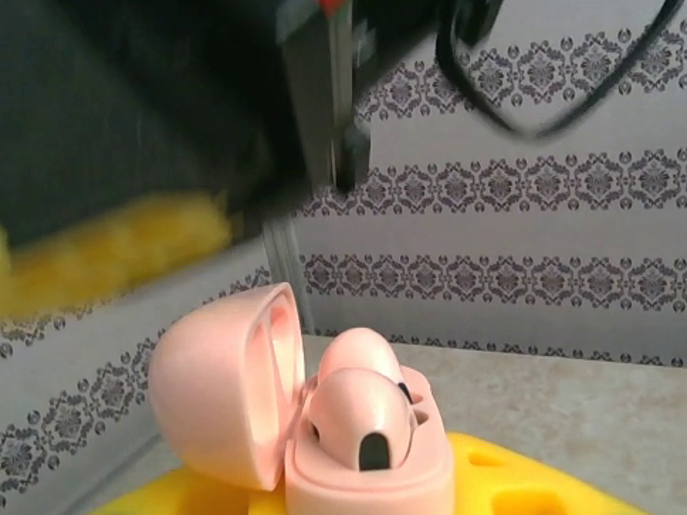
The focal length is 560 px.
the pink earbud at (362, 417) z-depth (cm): 6
